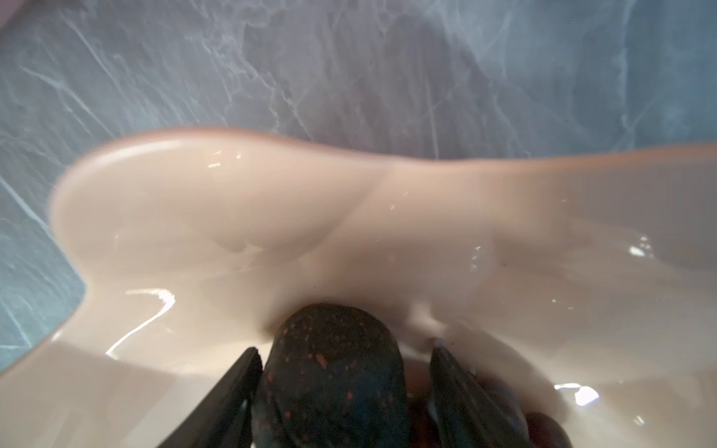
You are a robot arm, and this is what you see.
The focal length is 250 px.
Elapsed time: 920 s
(1) Depth of pixel (148, 39) from the viewer, in mm? A rough figure will do.
Solution: 89 mm.
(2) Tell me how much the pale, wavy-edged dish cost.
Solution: Can't tell from the photo.
(3) How far is pixel (613, 148) from where the picture was taken, in mm? A rough figure will do.
Solution: 100 mm.
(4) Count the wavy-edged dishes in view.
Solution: There is one wavy-edged dish.
(5) Is the separation between the dark avocado at pixel (333, 372) and the camera under 42 mm?
Solution: No.
(6) Not the pixel distance, the real one: how far is pixel (436, 426) from the dark avocado at pixel (333, 372), in mm? A rough figure will do.
Solution: 59 mm.
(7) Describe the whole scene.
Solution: A glossy, pale pinkish dish with a wavy rim sits on a grey surface with white marble-like veins. At the bottom of the view, two dark gripper fingers are on either side of a dark, rounded, speckled object in the dish. A few smaller dark, rounded items are partly visible beside it.
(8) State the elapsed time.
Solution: The elapsed time is 920 s.
